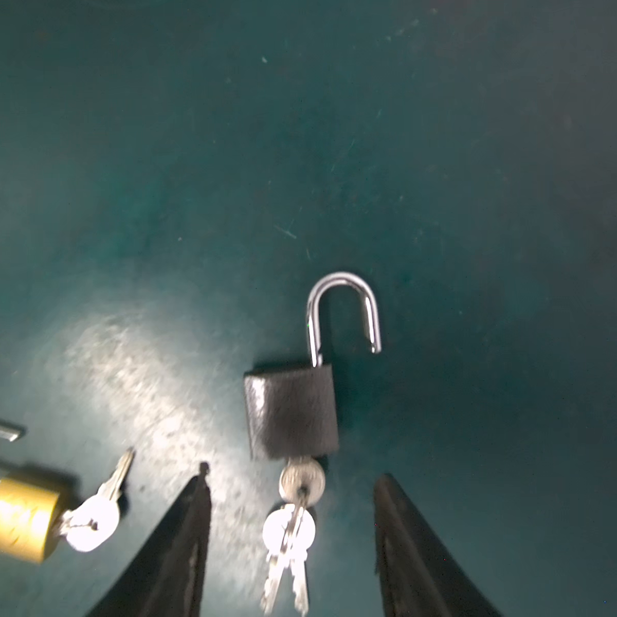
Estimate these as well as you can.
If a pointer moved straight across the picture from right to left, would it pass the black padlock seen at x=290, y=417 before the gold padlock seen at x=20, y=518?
yes
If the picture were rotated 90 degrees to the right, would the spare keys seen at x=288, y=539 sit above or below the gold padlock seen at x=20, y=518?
below
